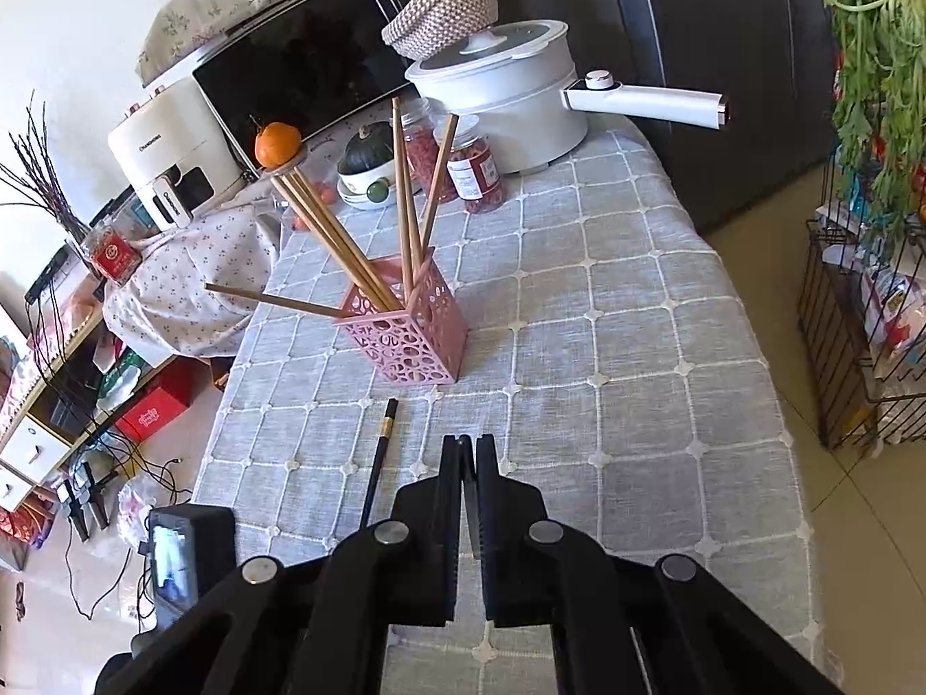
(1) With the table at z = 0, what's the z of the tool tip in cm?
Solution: around 17.8 cm
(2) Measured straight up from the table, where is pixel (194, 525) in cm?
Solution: around 16.8 cm
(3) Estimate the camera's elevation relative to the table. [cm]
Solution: around 29.3 cm
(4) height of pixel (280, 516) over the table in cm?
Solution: around 0.0 cm
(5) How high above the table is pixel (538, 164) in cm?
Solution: around 2.0 cm
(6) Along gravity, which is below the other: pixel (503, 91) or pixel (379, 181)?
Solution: pixel (379, 181)
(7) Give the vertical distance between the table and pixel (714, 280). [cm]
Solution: around 0.0 cm
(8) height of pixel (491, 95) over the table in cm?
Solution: around 13.9 cm
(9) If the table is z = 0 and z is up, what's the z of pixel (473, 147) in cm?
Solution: around 9.4 cm
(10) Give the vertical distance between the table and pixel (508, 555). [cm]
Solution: around 21.0 cm
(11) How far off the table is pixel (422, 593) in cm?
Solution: around 21.9 cm
